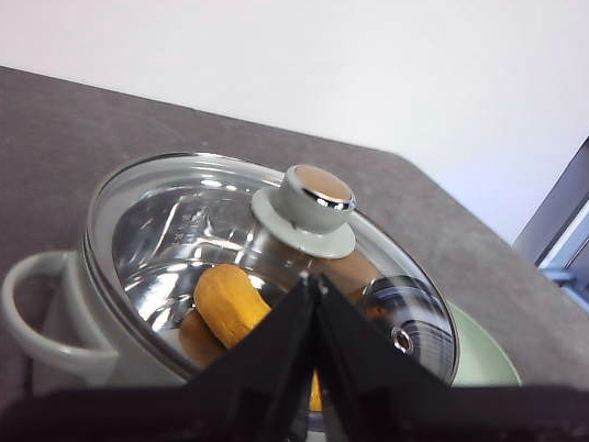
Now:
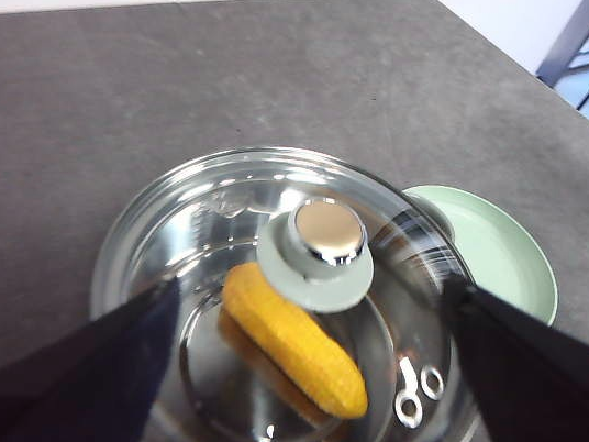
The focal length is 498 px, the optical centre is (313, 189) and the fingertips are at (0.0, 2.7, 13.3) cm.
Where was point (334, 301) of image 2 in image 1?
[317, 249]
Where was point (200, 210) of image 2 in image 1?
[191, 213]
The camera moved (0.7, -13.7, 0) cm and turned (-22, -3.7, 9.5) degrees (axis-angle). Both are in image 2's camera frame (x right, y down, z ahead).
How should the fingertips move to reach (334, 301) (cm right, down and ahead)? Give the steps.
Same point in image 1: (317, 249)
Lens distortion: small
Without the rotation = (317, 249) rotated by (22, 3.7, -9.5) degrees = (344, 51)
Disparity in y = 51 − 301 = -250 px
Pixels from centre = 51 − 189 = -138 px
Depth = (focal length × move down − pixels from centre × move ahead) / disparity = (498 × (-13.7) − (-138) × 0) / (-250) = (-6822.6 − 0) / (-250) = -6822.6 / (-250) = 27.3 cm
Right of the camera = (x − centre x) × depth / focal length = (334 − 313) × 27.3 / 498 = 1.2 cm
Down from the camera = (y − centre y) × depth / focal length = (301 − 189) × 27.3 / 498 = 6.1 cm
Offset = (right, down, depth) − fingertips = (1.2, 6.1, 27.3) − (0.0, 2.7, 13.3) = (1.2, 3.4, 14.0) cm
Between the fingers? no
